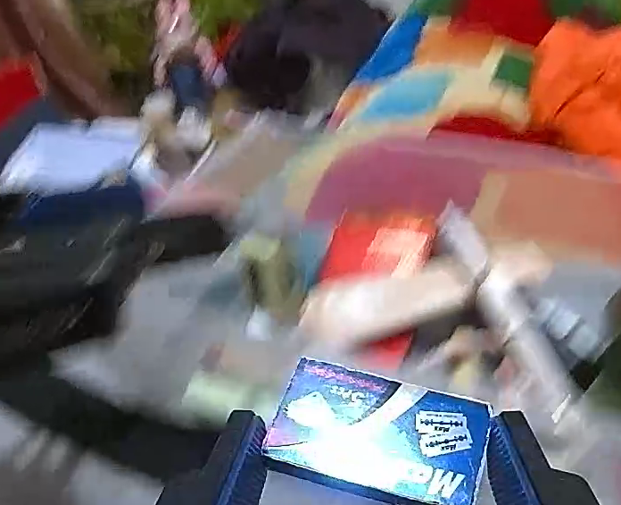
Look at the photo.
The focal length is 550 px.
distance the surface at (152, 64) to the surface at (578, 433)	1921mm
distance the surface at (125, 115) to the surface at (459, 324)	1940mm
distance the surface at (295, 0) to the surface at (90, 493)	1033mm
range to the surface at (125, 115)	1946mm
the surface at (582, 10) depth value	703mm
